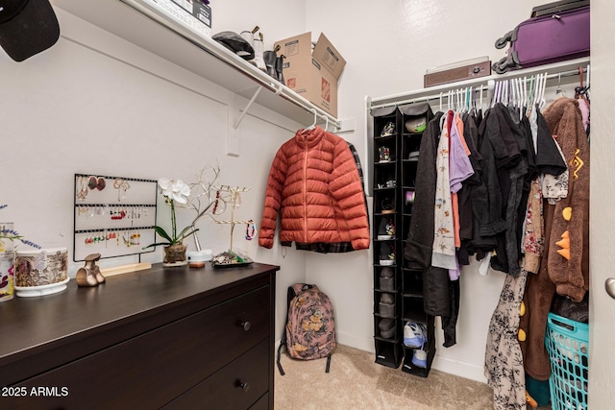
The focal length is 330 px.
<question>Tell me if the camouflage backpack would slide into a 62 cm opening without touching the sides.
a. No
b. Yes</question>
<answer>b</answer>
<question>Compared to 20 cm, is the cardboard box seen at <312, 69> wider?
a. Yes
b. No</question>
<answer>a</answer>
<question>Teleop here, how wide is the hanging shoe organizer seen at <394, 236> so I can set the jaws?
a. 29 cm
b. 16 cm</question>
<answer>b</answer>
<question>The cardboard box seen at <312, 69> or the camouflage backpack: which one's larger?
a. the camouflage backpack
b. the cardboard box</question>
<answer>b</answer>
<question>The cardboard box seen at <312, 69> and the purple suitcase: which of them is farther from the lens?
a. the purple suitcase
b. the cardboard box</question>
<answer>b</answer>
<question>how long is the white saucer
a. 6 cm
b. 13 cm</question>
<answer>b</answer>
